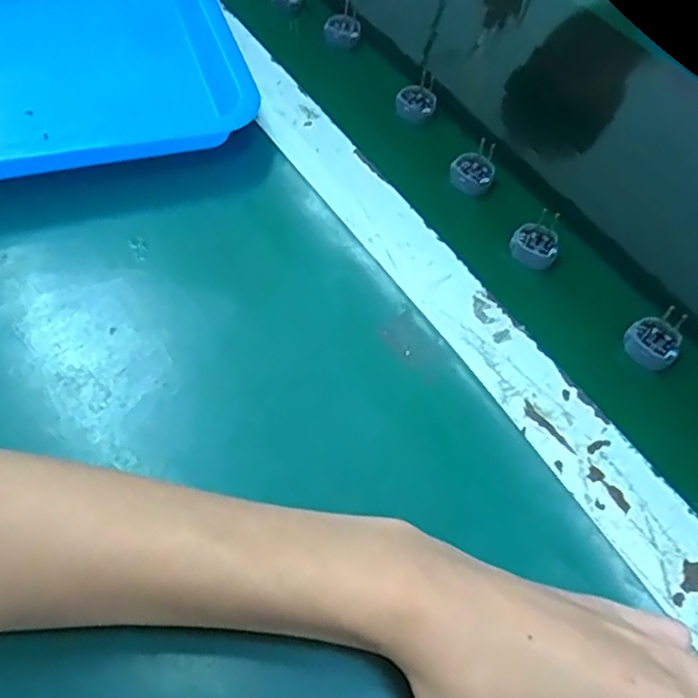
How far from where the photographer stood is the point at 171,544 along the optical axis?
221 mm

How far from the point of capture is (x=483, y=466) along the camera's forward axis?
30.8cm

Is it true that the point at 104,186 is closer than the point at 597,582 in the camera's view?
No

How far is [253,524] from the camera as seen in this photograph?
0.788 ft

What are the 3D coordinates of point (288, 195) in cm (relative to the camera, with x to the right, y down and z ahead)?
(-3.8, -9.6, 40.9)

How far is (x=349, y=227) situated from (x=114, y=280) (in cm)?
14.0

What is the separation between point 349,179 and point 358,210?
0.104 ft

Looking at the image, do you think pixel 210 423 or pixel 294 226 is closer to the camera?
pixel 210 423

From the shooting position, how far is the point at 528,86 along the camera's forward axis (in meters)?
1.226

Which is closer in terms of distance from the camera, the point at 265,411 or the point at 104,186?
the point at 265,411

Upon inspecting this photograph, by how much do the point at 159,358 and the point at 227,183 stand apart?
14.1cm

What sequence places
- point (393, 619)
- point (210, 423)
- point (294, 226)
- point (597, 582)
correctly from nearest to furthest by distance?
point (393, 619) < point (597, 582) < point (210, 423) < point (294, 226)

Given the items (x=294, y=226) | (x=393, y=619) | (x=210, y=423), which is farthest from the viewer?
(x=294, y=226)

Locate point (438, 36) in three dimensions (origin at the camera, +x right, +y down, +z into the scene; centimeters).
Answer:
(20.4, -71.4, 148.8)

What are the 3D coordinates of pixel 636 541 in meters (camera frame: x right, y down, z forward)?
(0.131, 0.088, 0.296)

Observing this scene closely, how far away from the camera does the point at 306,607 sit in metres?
0.221

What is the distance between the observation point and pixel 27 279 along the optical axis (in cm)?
36.0

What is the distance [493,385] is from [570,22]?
3.329 feet

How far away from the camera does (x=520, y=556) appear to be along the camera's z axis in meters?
0.291

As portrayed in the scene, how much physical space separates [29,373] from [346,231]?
0.191 m

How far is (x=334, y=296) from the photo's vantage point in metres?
0.359

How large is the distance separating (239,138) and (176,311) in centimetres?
14.9

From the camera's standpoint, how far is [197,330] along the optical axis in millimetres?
342
